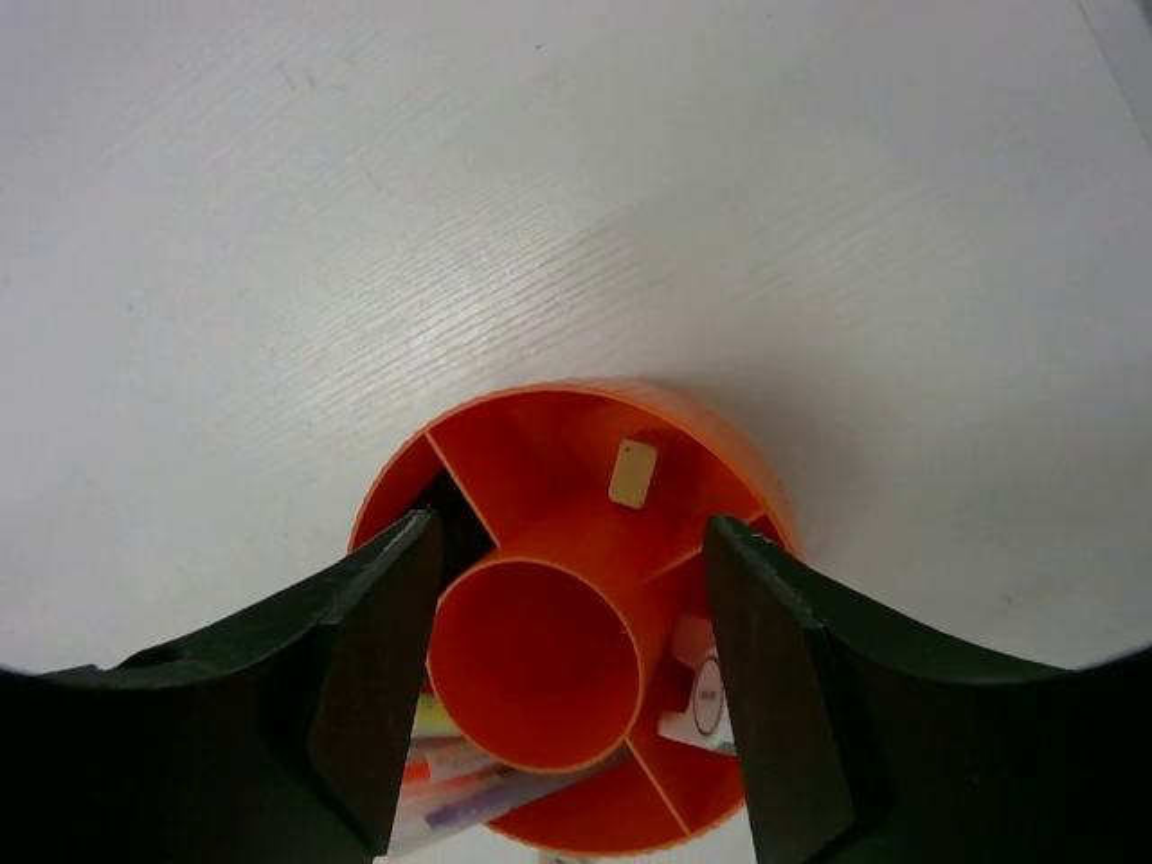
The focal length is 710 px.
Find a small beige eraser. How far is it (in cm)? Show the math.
Position in the image: (634, 468)
Endpoints: (625, 504), (640, 443)
Size in the image = √((640 - 625)² + (504 - 443)²) = 63 px
True size ≈ 2.1 cm
Distance from the camera = focal length · true size / size in the image = 710 · 2.1 / 63 = 23.7 cm
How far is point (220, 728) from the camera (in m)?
0.06
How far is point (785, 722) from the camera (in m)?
0.09
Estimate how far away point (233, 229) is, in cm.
33.7
